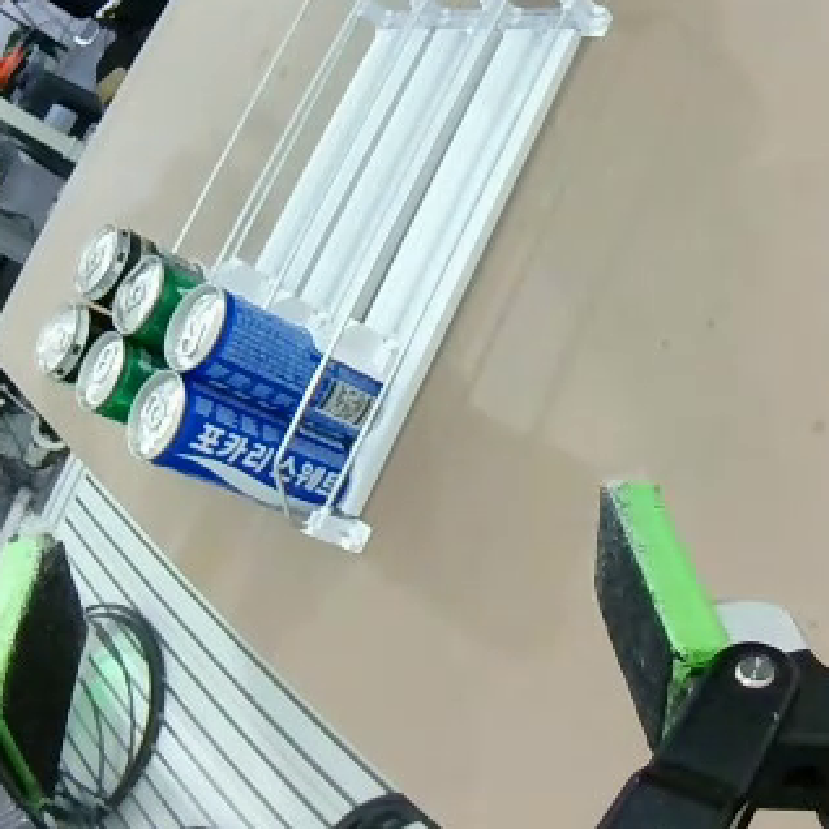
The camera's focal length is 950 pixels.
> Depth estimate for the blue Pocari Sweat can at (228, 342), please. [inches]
19.6 in.
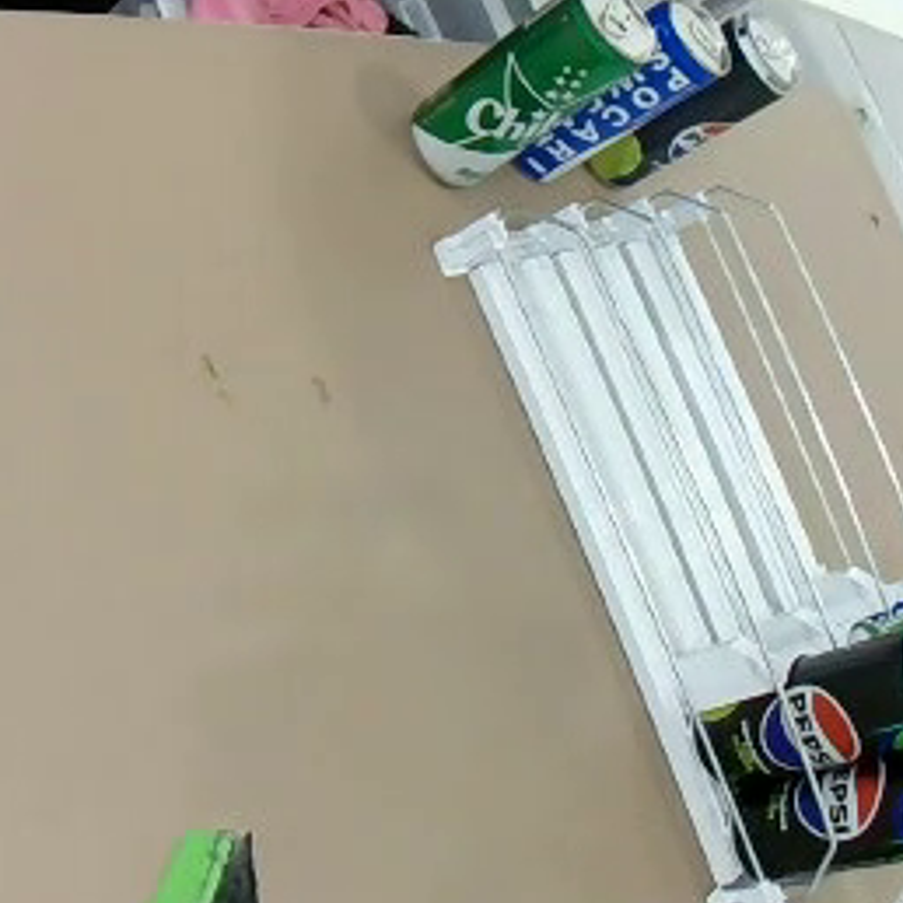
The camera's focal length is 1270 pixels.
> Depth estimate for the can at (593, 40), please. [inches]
22.1 in.
